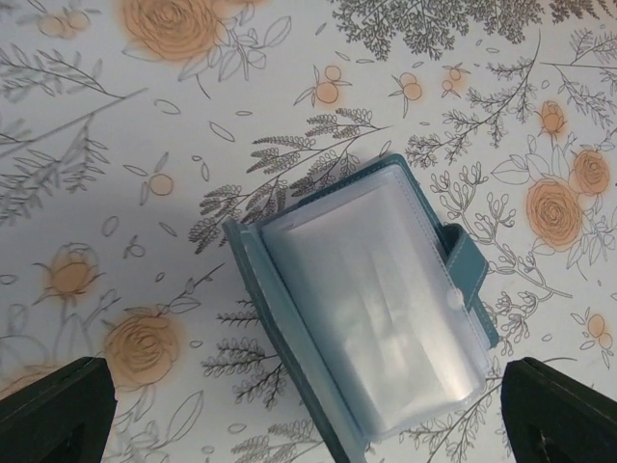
Q1. What's the camera depth reading for pixel (312, 30)?
A) 0.129 m B) 0.202 m
A1. B

Q2. Depth-wise, pixel (336, 375) or pixel (505, 72): which comes first?
A) pixel (336, 375) B) pixel (505, 72)
A2. A

Q3. Depth order question: does pixel (100, 398) come after pixel (80, 36) going away from the camera?
A) Yes B) No
A3. B

